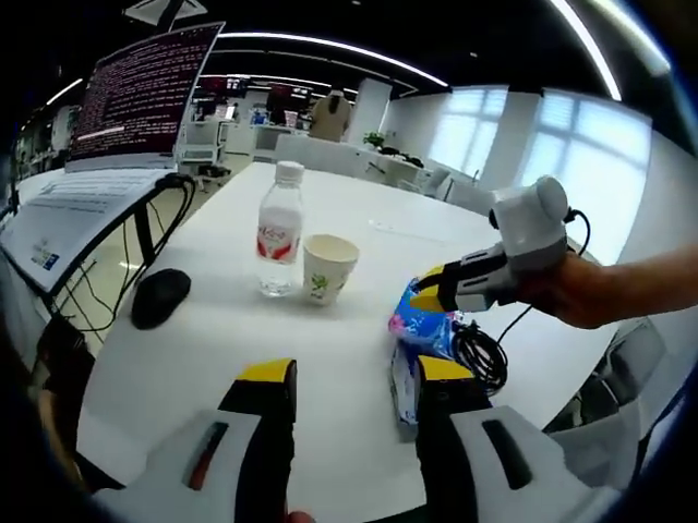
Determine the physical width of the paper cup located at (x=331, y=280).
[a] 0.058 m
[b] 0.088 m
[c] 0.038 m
a
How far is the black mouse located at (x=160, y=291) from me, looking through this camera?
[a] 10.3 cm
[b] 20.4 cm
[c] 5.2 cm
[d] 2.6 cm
b
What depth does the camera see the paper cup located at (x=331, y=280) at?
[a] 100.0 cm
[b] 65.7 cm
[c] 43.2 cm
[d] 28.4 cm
d
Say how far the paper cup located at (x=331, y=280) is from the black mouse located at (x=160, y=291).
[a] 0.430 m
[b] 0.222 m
b
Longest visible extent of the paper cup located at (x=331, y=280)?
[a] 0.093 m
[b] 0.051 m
a
